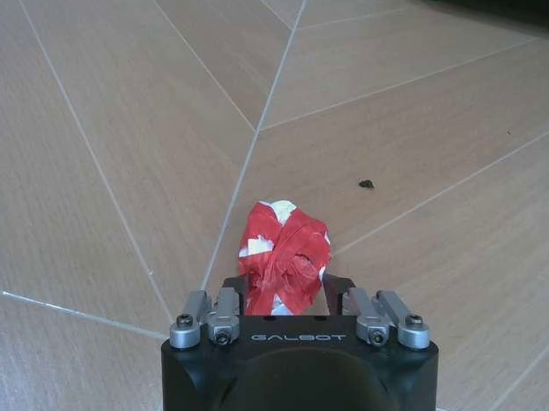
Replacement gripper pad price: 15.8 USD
Input: Compare the depth of pixel x=409, y=142 and pixel x=153, y=284; which is closer to the camera?
Output: Pixel x=153, y=284
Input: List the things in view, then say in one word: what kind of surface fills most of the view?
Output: Floor
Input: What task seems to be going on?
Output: A robot gripper is picking up a crumpled item from the floor.
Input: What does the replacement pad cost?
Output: 15.8 USD
Input: which is nearer, the can at x=287, y=248 or pixel x=329, y=103
Output: The can at x=287, y=248
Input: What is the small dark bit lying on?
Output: On the floor
